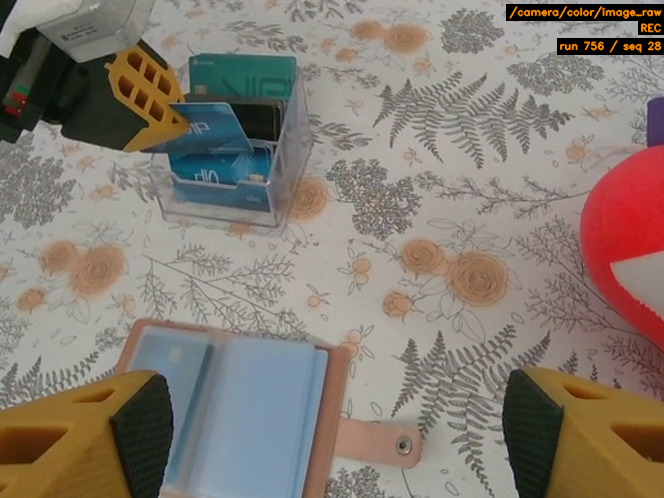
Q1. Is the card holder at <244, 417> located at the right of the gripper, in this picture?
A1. no

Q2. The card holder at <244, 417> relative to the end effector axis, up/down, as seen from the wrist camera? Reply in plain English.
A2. Target offset 17.9 cm down.

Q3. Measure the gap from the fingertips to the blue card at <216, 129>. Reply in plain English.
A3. It's 27.2 cm.

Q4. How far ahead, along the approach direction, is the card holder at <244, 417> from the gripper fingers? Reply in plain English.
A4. That'd be 15.2 cm.

